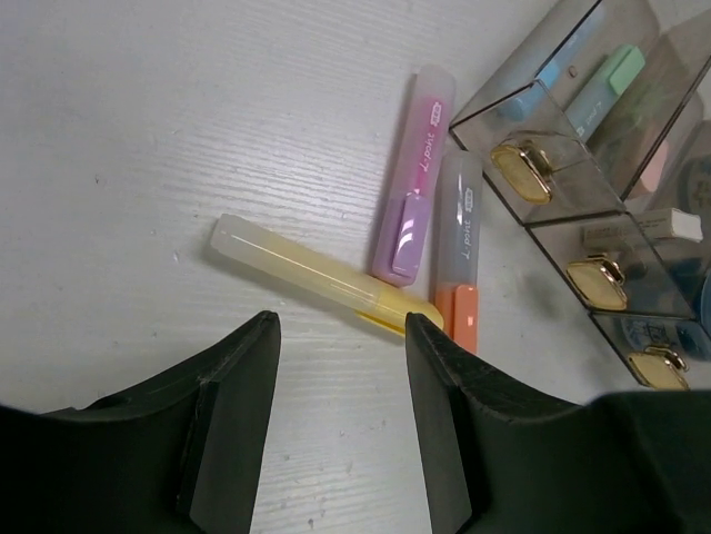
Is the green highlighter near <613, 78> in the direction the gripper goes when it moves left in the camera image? no
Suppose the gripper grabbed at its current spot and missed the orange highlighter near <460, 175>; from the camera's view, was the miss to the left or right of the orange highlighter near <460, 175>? left
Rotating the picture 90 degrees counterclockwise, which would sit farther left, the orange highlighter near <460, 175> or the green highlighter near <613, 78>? the green highlighter
